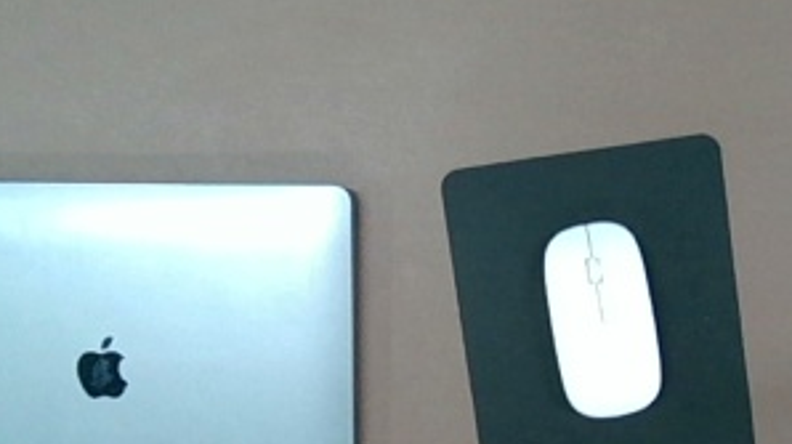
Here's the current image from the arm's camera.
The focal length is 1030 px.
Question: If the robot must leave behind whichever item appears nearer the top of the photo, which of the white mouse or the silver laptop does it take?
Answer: the silver laptop

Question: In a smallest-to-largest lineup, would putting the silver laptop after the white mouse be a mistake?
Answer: no

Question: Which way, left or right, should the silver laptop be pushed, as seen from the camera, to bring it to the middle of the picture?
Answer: right

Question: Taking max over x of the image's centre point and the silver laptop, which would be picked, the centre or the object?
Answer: the centre

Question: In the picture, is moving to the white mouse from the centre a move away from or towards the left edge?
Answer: away from

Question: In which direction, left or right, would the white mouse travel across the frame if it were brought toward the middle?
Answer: left

